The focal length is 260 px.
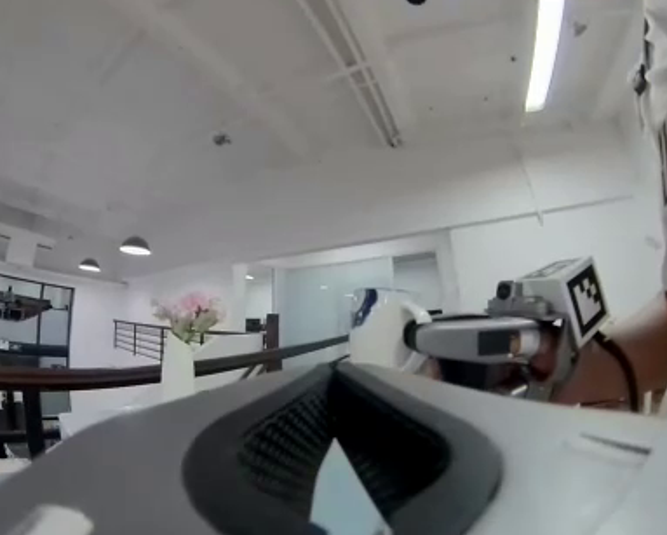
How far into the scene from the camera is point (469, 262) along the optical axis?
2877mm

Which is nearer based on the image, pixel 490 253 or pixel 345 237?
pixel 490 253

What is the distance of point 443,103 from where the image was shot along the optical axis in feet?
8.547

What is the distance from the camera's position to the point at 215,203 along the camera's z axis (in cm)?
459.0

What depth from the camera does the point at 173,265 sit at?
498.2 centimetres

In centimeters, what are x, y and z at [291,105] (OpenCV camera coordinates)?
(-48.9, -191.0, 272.7)

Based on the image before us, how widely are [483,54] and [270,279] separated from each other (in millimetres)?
5195

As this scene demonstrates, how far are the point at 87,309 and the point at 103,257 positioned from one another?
4.530 ft

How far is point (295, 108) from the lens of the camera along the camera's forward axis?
277.7 cm

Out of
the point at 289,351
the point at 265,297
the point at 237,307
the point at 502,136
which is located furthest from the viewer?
the point at 265,297

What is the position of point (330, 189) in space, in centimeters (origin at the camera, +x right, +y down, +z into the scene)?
(-4.7, -113.3, 367.2)

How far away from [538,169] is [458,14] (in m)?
1.990

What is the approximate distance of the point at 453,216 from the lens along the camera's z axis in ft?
9.696

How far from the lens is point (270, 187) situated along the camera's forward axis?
409.1cm

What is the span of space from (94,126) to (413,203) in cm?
441.6

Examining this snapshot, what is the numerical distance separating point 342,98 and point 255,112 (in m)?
1.020

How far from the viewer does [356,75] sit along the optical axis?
2181mm

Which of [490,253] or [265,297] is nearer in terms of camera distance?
[490,253]

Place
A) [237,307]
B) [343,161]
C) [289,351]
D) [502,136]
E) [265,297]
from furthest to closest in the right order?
[265,297] → [237,307] → [343,161] → [502,136] → [289,351]

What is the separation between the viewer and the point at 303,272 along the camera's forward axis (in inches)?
229.34

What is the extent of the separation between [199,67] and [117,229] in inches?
203.86

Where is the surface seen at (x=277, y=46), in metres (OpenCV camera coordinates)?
(-0.514, -2.057, 1.923)

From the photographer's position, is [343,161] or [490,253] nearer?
[490,253]
